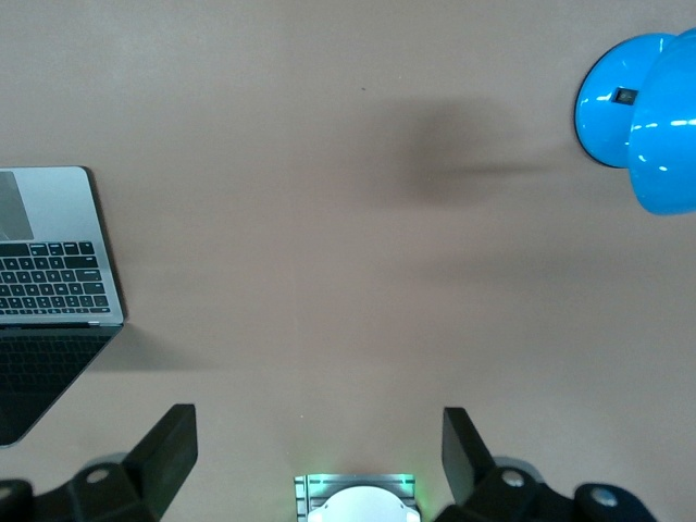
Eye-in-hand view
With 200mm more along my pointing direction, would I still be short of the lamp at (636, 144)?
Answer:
no
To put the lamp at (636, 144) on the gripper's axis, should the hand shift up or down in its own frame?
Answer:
up
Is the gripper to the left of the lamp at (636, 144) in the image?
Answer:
yes
